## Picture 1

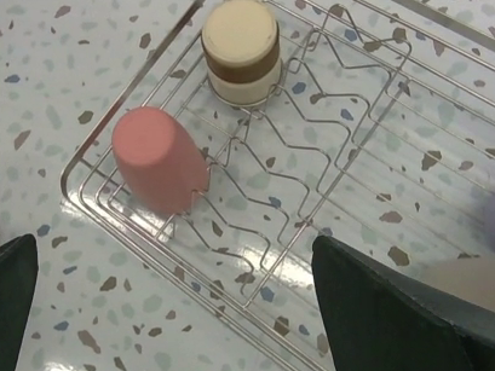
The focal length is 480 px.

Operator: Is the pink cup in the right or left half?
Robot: Left.
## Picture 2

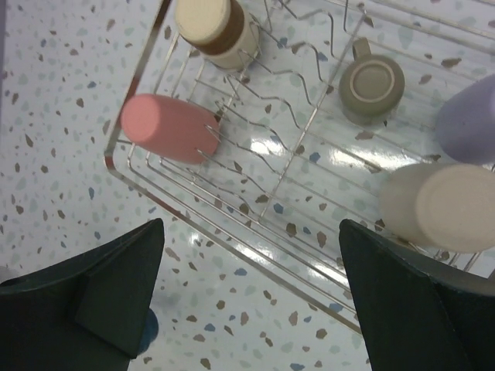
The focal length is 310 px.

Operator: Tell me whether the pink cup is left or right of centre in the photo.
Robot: Left.
